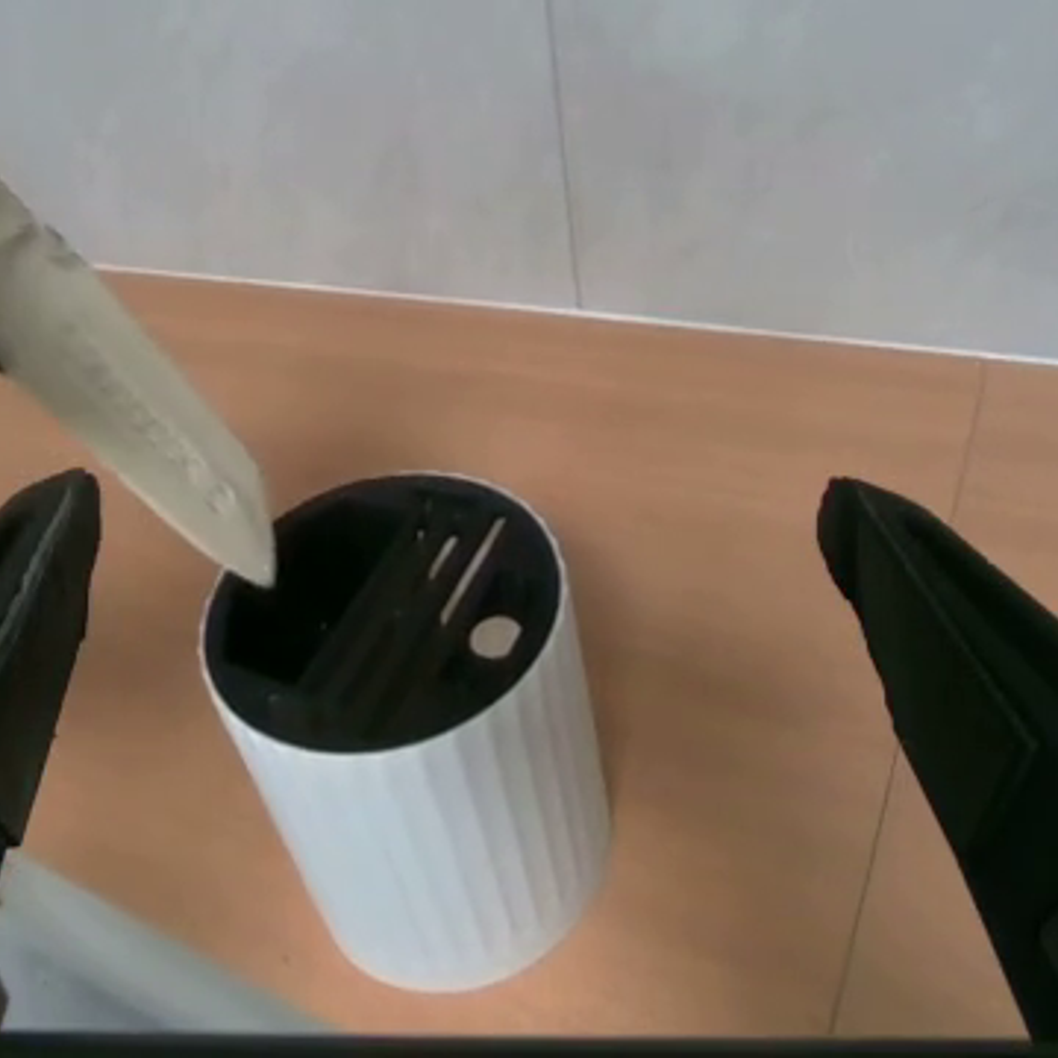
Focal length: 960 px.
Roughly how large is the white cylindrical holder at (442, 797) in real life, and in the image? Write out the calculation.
Actual size ≈ 23.4 cm
Endpoints: (340, 488), (502, 976)
Size in pixels = sqrt((502 - 340)^2 + (976 - 488)^2) = 514 px
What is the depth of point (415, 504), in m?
0.42
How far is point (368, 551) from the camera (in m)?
0.43
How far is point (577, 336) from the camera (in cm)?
86.4
